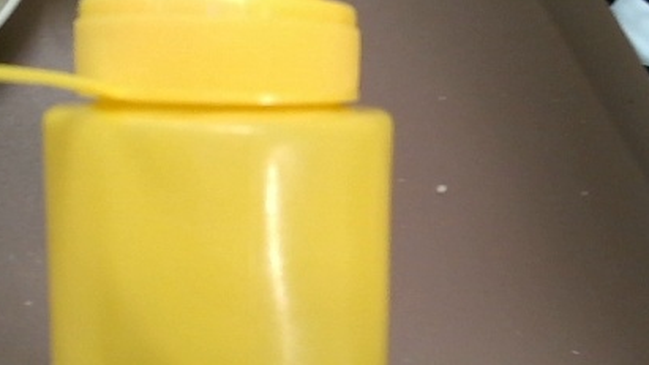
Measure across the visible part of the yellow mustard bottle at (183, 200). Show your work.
Physical size ≈ 4.8 cm
Edge pixels: (48, 200), (389, 200)
Size in pixels = 389 − 48 = 341 px
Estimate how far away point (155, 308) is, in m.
0.08
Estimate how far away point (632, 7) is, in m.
0.35
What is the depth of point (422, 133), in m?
0.30
